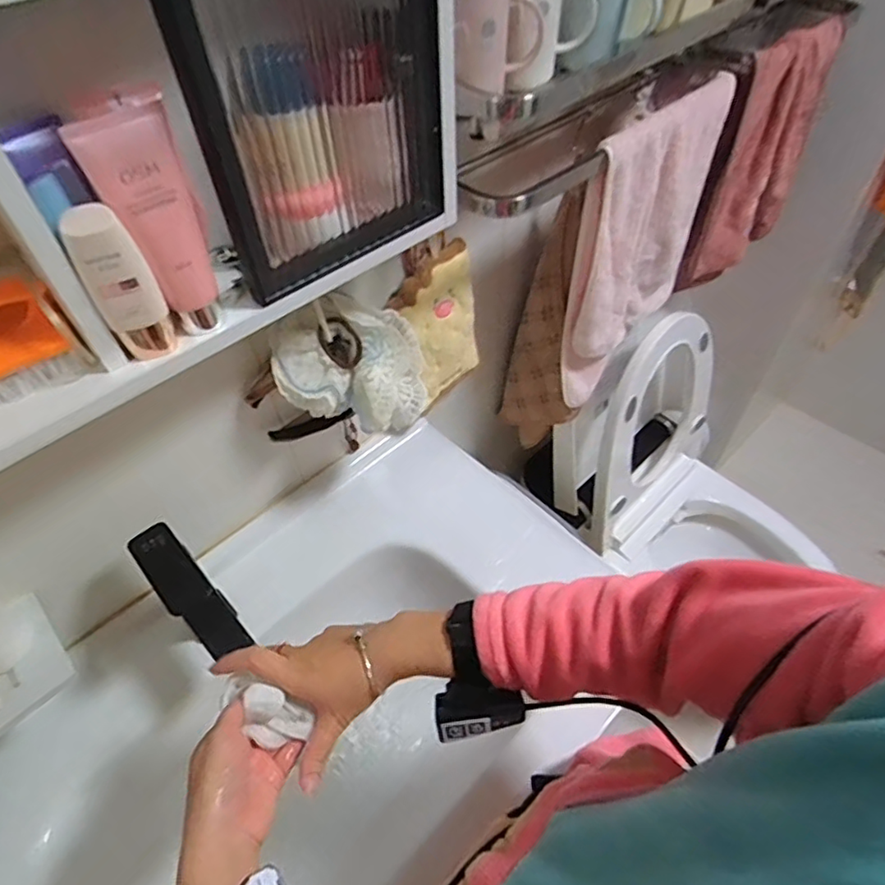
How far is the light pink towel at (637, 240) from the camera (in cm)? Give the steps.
Endpoints: (672, 103), (576, 410)
Actual span ≈ 46.0 cm
Span in the image = sqrt((672 - 576)^2 + (410 - 103)^2) = 322 px
Focal length ≈ 580 px
Depth = focal length * actual span / span in the image = 580 * 46.0 / 322 = 82.9 cm
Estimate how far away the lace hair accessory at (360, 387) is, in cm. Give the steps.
Endpoints: (270, 363), (424, 363)
Actual span ≈ 17.0 cm
Span in the image = 424 - 270 = 154 px
Depth = focal length * actual span / span in the image = 580 * 17.0 / 154 = 64.0 cm
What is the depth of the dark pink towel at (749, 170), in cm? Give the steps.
Endpoints: (842, 16), (676, 291)
Actual span ≈ 51.9 cm
Span in the image = sqrt((842 - 676)^2 + (291 - 16)^2) = 321 px
Depth = focal length * actual span / span in the image = 580 * 51.9 / 321 = 93.8 cm
